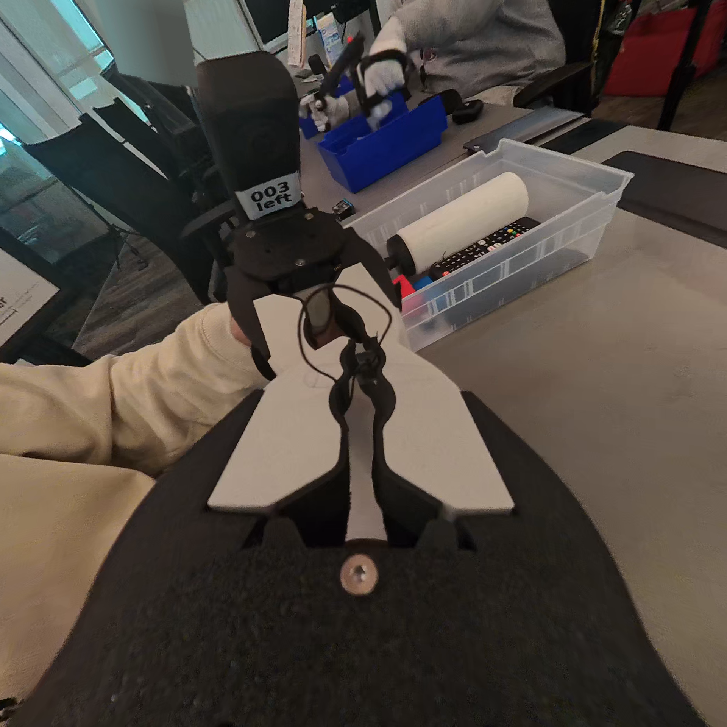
Is the camera closer to the point at [641, 346] than to the point at [285, 445]? no
From where this photo was taken, how far away is the point at [653, 638], in cm? 19.9 cm
Next, the distance between the point at [567, 503] and the point at [603, 475]. Report lengths in cm. 26.1 cm
In this picture, how far from the camera is the point at [567, 503], in cm? 6.4 cm
How much farther off is the point at [173, 105] than the point at [603, 475], in cm? 107.3 cm
